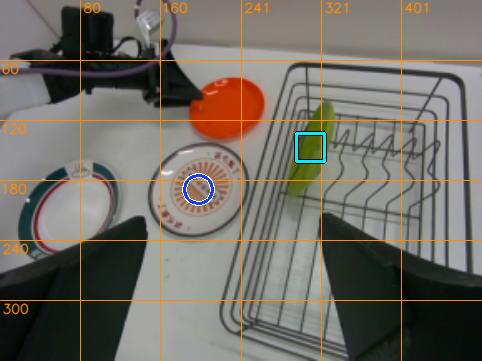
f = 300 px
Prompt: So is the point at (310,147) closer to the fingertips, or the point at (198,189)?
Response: point at (310,147)

